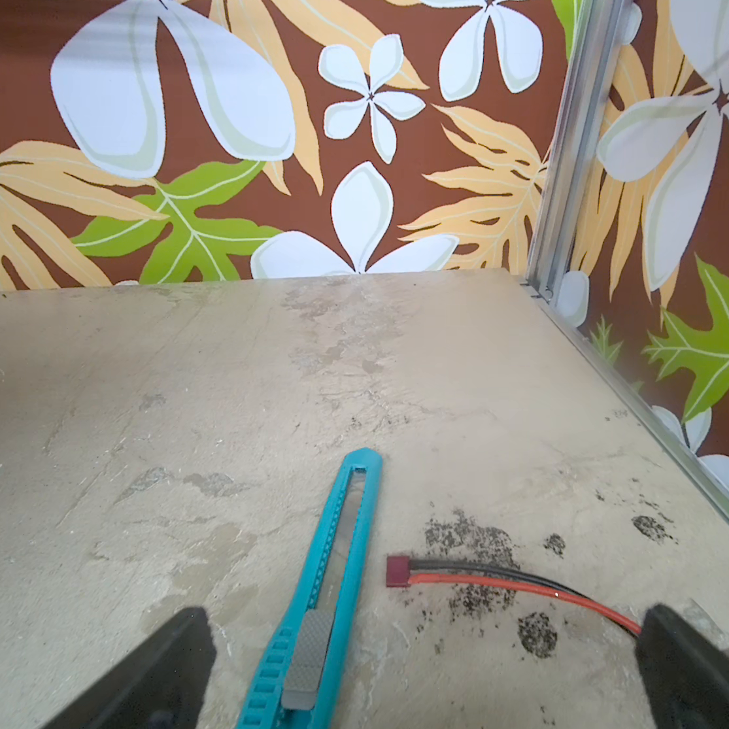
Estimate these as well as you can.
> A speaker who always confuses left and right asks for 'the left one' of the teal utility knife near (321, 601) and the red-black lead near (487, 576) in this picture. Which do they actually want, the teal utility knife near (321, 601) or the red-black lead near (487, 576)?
The red-black lead.
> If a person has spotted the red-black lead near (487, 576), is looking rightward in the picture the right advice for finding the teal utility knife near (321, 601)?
No.
